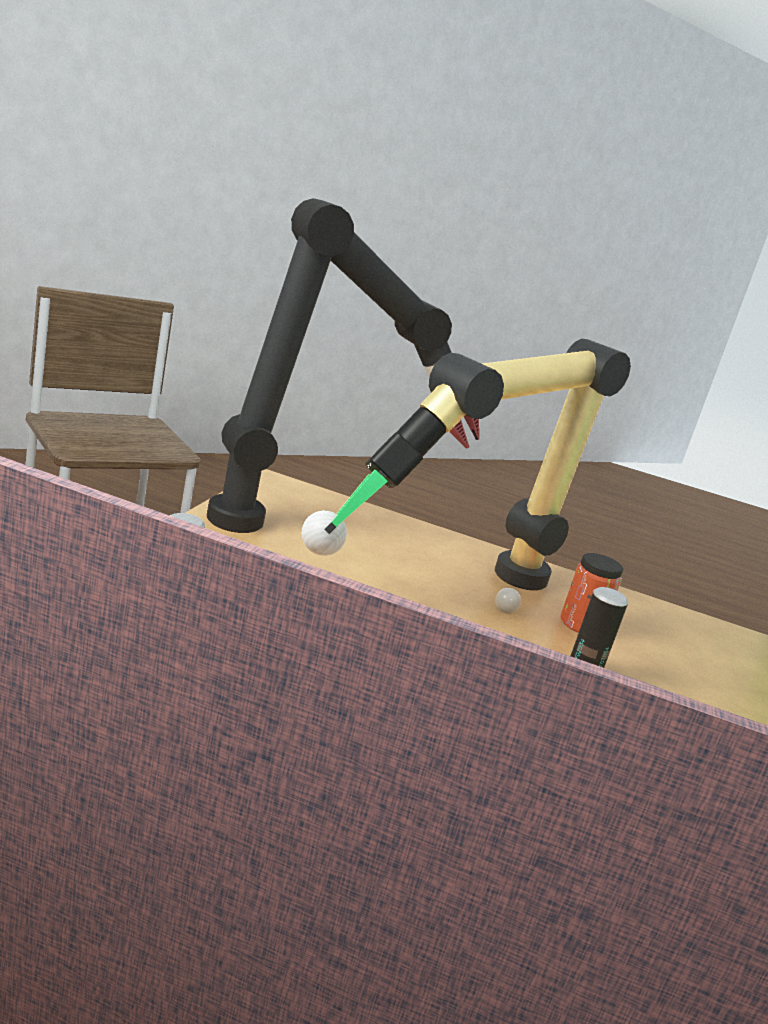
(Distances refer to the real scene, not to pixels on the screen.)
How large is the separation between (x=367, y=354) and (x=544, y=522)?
297.9 centimetres

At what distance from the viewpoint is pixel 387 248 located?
416.1 cm

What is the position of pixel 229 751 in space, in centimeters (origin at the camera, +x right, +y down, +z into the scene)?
(-18.2, 28.2, 101.4)

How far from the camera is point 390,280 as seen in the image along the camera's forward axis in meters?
1.472

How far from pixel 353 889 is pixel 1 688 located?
50.6 centimetres

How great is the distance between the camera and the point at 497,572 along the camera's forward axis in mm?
1583

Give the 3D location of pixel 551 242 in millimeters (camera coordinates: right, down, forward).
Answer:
(914, -1470, 4698)

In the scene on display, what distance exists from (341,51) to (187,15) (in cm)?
68.0

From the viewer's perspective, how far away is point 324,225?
1.340 m

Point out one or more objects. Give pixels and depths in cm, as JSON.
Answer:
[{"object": "ball", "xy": [320, 536], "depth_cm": 123.7}]

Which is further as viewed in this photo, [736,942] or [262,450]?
[262,450]

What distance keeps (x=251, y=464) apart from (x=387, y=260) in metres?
2.968

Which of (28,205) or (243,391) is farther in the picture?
(243,391)

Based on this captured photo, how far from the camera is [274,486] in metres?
1.749

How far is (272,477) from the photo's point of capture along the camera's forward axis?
1795 millimetres

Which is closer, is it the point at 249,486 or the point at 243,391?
the point at 249,486

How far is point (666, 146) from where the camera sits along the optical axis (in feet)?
15.928

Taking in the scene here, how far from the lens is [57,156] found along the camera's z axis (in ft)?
10.596
